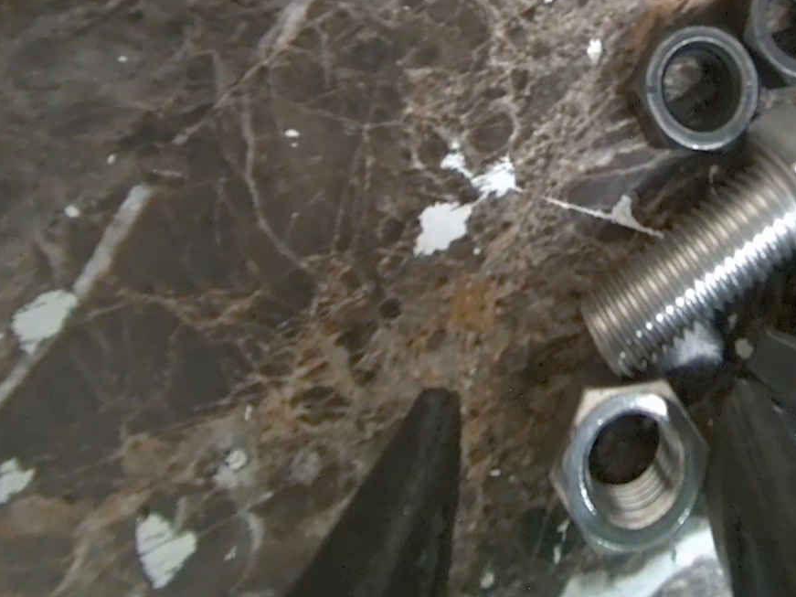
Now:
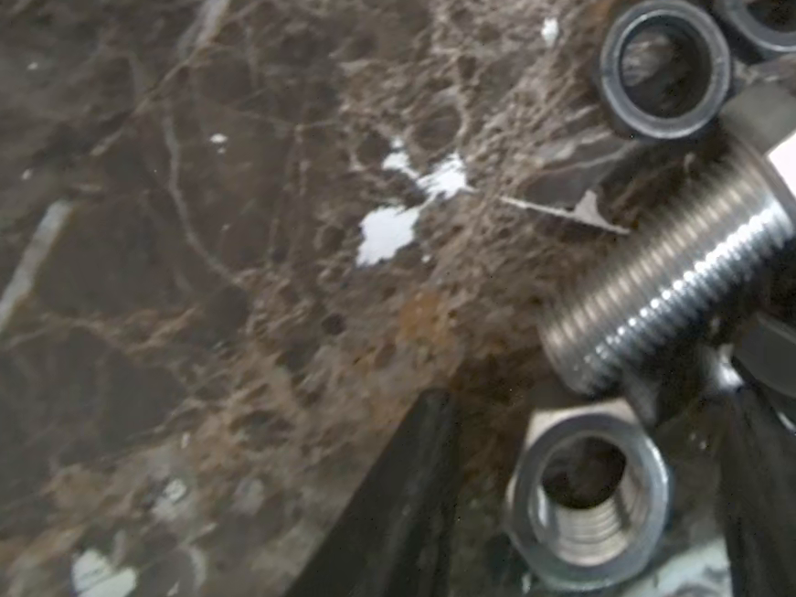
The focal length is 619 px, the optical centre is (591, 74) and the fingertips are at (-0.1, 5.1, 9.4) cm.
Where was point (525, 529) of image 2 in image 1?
[574, 496]
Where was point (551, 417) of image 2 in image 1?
[600, 394]
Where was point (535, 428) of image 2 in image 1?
[586, 403]
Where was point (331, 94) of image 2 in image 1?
[396, 98]
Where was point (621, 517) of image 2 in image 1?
[663, 483]
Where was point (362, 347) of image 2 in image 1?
[415, 331]
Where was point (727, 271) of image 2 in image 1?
[753, 268]
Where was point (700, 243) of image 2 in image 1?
[731, 242]
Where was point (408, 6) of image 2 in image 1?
[469, 22]
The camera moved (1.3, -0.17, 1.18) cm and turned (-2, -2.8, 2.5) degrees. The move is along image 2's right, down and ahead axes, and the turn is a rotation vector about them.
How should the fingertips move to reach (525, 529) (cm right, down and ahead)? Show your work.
Match in image 1: (574, 496)
Lens distortion: small
With the camera's turn undone = (574, 496) rotated by (2, 2.8, -2.5) degrees = (622, 465)
Disparity in x = 622 - 525 = 97 px
Pixels from centre = 622 - 591 = 31 px
Depth = (focal length * move right - pixels from centre * move ahead) / disparity = (619 * 1.3 - 31 * 1.18) / 97 = (804.7 - 36.58) / 97 = 768.12 / 97 = 7.9 cm
Right of the camera ~ -0.8 cm
Down from the camera ~ 5.5 cm
From the fingertips = (right, down, depth) - fingertips = (-0.8, 5.5, 7.9) - (-0.1, 5.1, 9.4) = (-0.7, 0.4, -1.5) cm
Between the fingers? yes
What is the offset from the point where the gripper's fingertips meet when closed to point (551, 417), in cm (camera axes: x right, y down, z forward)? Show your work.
Match in image 1: (600, 394)
Lens distortion: small
With the camera's turn undone = (600, 394) rotated by (2, 2.8, -2.5) degrees = (643, 366)
Disparity in x = 643 - 551 = 92 px
Pixels from centre = 643 - 591 = 52 px
Depth = (focal length * move right - pixels from centre * move ahead) / disparity = (619 * 1.3 - 52 * 1.18) / 92 = (804.7 - 61.36) / 92 = 743.34 / 92 = 8.1 cm
Right of the camera ~ -0.5 cm
Down from the camera ~ 4.2 cm
From the fingertips = (right, down, depth) - fingertips = (-0.5, 4.2, 8.1) - (-0.1, 5.1, 9.4) = (-0.4, -0.9, -1.3) cm
Between the fingers? maybe
